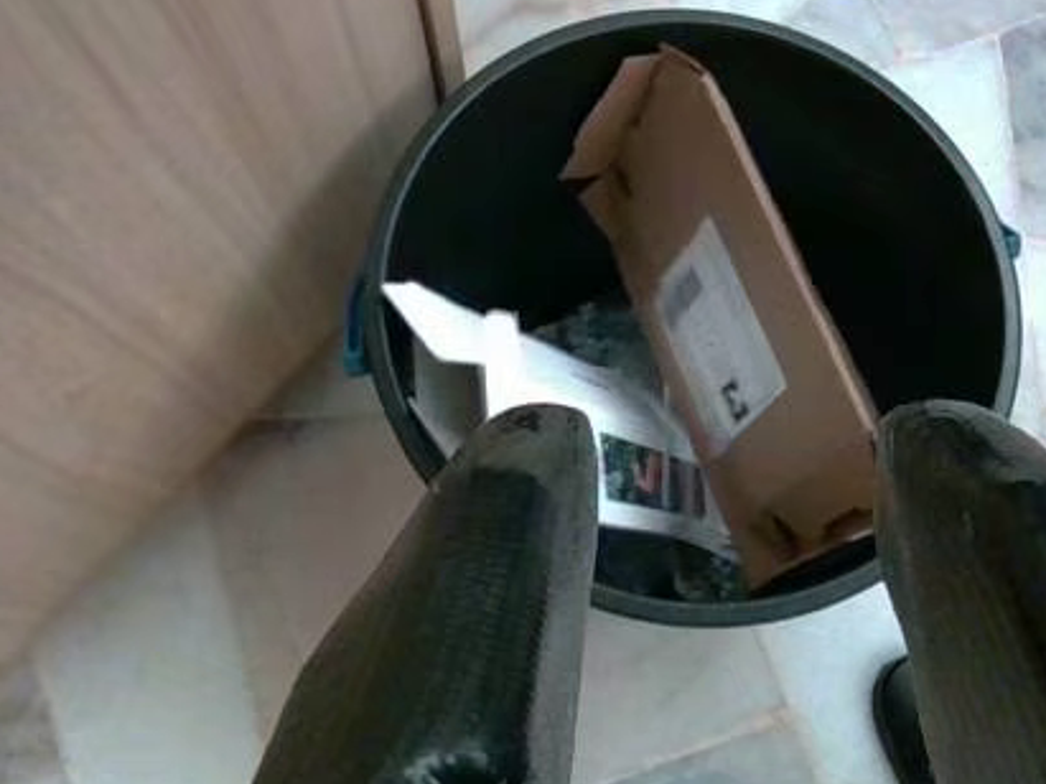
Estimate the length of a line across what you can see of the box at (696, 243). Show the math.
Physical size ≈ 25.3 cm
Edge pixels: (619, 74), (834, 547)
Size in the image = √((834 - 619)² + (547 - 74)²) = 520 px
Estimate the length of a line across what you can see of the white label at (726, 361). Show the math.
Physical size ≈ 9.4 cm
Edge pixels: (682, 251), (750, 421)
Size in the image = √((750 - 682)² + (421 - 251)²) = 183 px
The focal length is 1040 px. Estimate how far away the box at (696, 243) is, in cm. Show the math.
Depth = focal length · physical size / size in the image = 1040 · 25.3 / 520 = 50.6 cm
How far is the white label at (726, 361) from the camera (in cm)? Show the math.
Depth = focal length · physical size / size in the image = 1040 · 9.4 / 183 = 53.4 cm
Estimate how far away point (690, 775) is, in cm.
64.9
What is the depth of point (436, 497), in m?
0.075
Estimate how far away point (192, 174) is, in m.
0.411
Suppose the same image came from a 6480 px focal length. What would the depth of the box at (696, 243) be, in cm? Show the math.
Depth = focal length · physical size / size in the image = 6480 · 25.3 / 520 = 315.3 cm
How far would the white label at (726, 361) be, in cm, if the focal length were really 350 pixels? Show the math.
Depth = focal length · physical size / size in the image = 350 · 9.4 / 183 = 18.0 cm
